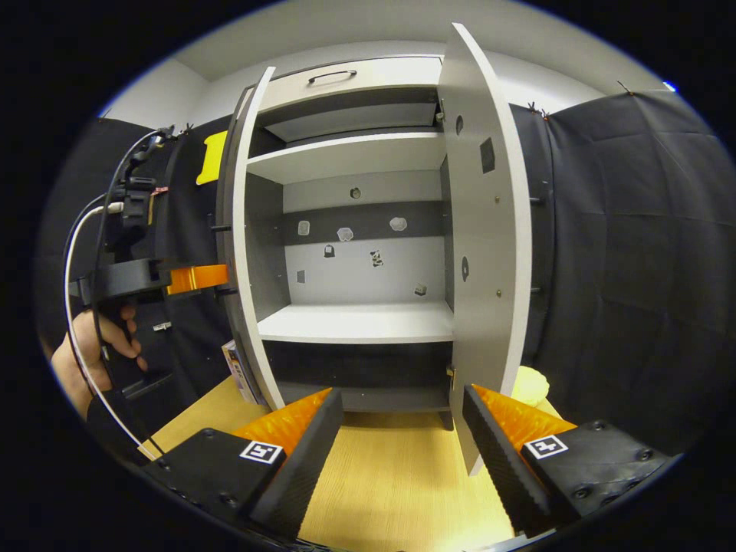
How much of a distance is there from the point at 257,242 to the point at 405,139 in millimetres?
456

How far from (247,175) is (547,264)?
111.8 cm

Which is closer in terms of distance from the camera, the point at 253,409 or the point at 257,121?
the point at 257,121

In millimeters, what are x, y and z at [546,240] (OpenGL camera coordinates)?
(726, 175, -802)

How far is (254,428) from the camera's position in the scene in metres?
0.087

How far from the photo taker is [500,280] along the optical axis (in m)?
0.198

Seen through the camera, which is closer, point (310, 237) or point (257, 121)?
point (257, 121)

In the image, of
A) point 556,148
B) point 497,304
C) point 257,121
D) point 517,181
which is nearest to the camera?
point 517,181

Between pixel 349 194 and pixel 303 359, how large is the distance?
60.2cm

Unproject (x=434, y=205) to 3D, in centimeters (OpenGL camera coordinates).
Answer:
(18.7, 23.2, -66.2)

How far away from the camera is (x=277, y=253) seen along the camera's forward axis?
2.303 feet

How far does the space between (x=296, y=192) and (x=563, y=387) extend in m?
1.388

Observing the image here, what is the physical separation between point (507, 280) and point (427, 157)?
47.9cm

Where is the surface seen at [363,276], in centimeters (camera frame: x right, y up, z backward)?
(-1.3, -0.1, -72.6)

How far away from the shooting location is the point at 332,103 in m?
0.451

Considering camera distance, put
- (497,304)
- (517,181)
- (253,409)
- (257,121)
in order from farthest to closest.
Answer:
1. (253,409)
2. (257,121)
3. (497,304)
4. (517,181)

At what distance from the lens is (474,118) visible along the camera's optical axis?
0.651 ft

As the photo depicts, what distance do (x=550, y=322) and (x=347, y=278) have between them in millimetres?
904

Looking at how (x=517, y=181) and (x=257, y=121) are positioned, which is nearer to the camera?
(x=517, y=181)

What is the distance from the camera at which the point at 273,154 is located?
45.4 cm

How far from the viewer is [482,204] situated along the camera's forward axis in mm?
231

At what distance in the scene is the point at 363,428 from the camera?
1.728 ft

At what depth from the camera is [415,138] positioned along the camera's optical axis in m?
0.410
